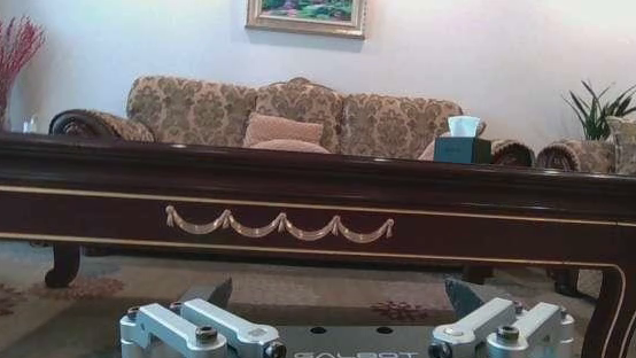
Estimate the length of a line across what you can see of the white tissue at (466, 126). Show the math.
Real size ≈ 8.1 cm
Opposite edges: (449, 126), (478, 126)
Apparent size = 478 − 449 = 29 px
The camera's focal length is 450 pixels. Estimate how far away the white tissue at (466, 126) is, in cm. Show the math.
Depth = focal length × real size / apparent size = 450 × 8.1 / 29 = 125.7 cm
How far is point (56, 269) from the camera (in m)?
1.561
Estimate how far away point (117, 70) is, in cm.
292.7
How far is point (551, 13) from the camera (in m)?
3.145
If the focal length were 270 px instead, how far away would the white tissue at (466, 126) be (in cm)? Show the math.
Depth = focal length × real size / apparent size = 270 × 8.1 / 29 = 75.4 cm
